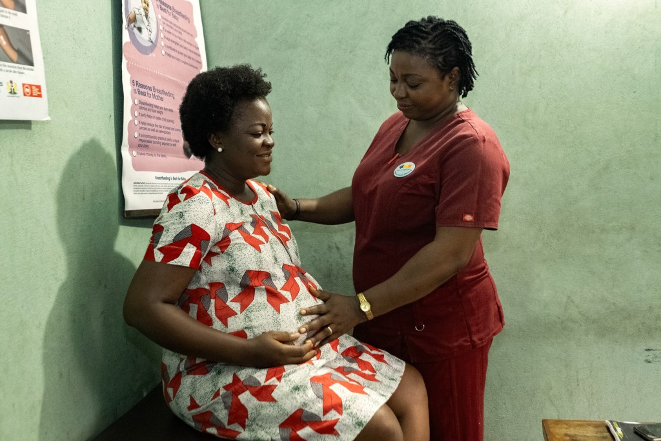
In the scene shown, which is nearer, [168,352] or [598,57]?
[168,352]

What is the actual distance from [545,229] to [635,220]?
348 mm

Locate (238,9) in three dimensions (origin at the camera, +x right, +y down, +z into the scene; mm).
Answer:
(-412, -943, 2270)

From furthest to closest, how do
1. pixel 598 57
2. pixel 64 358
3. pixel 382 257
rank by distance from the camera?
pixel 598 57
pixel 382 257
pixel 64 358

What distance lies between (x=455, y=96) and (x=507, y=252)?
0.83 metres

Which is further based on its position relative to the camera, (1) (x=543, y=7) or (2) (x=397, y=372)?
(1) (x=543, y=7)

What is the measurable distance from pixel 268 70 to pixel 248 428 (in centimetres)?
157

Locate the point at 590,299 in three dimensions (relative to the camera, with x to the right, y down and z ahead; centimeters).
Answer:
(108, 33, 211)

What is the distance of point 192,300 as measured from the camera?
4.42 feet

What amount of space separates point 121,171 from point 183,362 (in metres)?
0.69

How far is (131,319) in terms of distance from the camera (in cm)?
127

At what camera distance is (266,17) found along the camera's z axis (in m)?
2.26

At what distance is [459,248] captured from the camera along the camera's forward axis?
148 centimetres

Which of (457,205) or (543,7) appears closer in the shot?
(457,205)

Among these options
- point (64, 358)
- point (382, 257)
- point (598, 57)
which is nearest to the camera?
point (64, 358)

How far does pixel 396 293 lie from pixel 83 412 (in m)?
0.99

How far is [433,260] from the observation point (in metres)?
1.47

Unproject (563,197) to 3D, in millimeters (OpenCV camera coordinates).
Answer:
(965, -95, 2102)

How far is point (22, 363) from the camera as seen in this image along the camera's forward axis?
126cm

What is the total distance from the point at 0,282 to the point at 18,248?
0.31 feet

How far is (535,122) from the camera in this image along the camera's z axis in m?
2.10

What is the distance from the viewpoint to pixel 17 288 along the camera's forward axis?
4.09 feet

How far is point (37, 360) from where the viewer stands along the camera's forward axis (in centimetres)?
131
